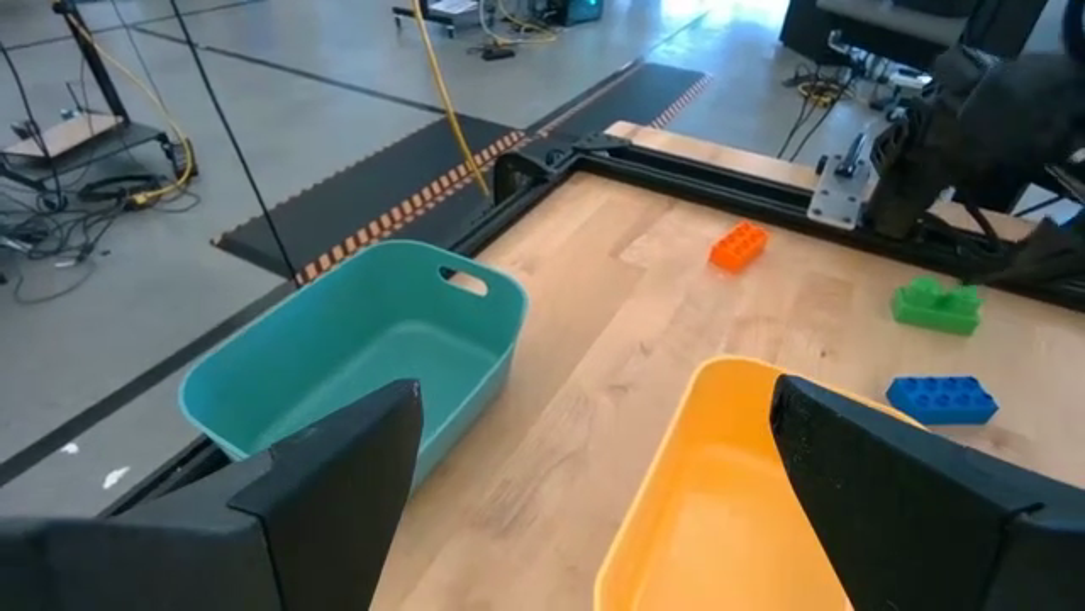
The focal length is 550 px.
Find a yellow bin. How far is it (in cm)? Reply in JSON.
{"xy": [717, 549], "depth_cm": 33.2}
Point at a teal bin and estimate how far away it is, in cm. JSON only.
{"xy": [382, 325], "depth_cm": 45.6}
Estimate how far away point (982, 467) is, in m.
0.07
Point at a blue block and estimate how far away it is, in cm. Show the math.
Location: (936, 399)
Endpoints: (942, 377), (942, 423)
Size in the image = 423 - 377 = 46 px
Physical size ≈ 3.5 cm
Depth = focal length × physical size / size in the image = 550 × 3.5 / 46 = 41.8 cm
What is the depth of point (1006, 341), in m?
0.49
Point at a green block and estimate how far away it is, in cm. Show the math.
Location: (936, 308)
Endpoints: (932, 327), (940, 288)
Size in the image = √((940 - 932)² + (327 - 288)²) = 40 px
Physical size ≈ 3.7 cm
Depth = focal length × physical size / size in the image = 550 × 3.7 / 40 = 50.9 cm
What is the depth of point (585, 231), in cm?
60.2
